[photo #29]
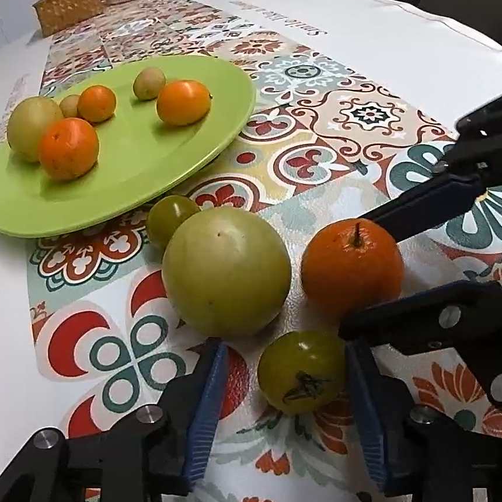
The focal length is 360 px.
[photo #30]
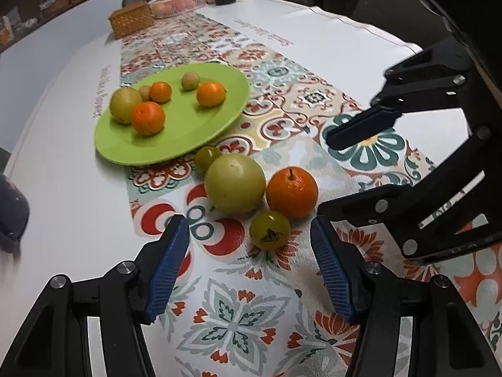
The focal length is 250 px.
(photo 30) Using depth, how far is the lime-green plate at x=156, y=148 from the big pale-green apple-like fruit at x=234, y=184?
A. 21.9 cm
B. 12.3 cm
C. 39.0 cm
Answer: B.
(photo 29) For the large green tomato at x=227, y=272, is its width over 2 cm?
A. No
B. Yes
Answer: B.
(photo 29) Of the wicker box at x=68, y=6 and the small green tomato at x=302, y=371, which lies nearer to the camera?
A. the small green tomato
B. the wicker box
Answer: A.
